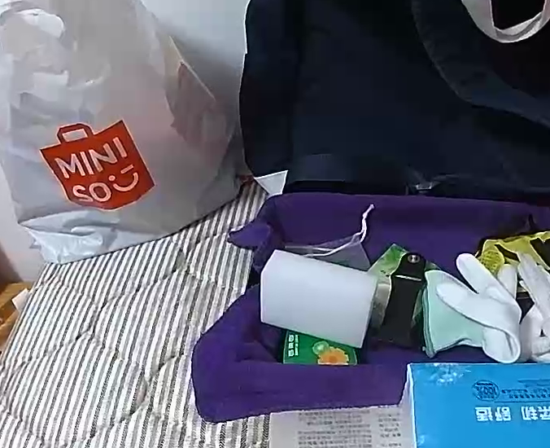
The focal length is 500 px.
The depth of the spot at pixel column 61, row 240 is 0.51 meters.
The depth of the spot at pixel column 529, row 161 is 0.46 meters.
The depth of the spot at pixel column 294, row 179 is 0.48 meters.
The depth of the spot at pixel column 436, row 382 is 0.28 meters.
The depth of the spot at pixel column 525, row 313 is 0.36 meters.
